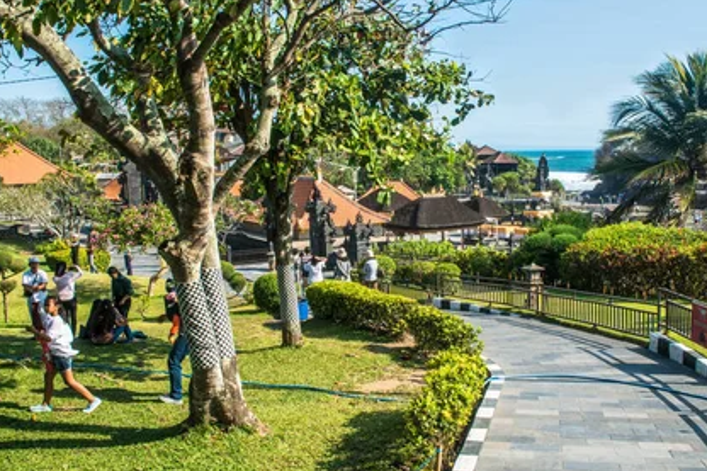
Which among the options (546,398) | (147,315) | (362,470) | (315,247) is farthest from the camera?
(315,247)

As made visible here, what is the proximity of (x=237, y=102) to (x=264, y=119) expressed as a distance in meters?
3.70

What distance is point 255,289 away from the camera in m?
18.6

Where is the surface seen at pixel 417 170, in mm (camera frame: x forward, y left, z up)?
(70313, -6074, 6123)

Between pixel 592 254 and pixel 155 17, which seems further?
pixel 592 254

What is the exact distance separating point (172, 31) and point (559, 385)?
24.3ft

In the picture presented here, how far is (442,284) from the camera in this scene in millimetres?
21607

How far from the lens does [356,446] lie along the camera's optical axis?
326 inches

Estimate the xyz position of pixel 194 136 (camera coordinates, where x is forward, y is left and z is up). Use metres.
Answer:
(7.88, 1.67, 1.04)

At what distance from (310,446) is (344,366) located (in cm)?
429

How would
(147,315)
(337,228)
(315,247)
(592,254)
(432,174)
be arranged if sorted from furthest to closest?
(432,174) > (337,228) > (315,247) > (592,254) > (147,315)

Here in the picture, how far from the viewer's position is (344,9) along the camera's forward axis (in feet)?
41.1

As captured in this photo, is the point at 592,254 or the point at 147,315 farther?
the point at 592,254

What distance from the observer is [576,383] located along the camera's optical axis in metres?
11.1

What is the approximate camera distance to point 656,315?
46.8 ft

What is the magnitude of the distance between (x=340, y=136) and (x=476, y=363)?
4.14 meters

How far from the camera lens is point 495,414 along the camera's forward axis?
9.43 metres

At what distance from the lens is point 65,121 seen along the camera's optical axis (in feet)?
258

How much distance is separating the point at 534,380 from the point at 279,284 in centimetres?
500

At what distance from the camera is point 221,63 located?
11.4m

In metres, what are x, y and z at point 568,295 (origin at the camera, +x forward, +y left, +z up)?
(17.14, -5.03, -1.39)

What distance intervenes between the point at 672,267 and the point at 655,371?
30.6 feet

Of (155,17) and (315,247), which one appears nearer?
(155,17)
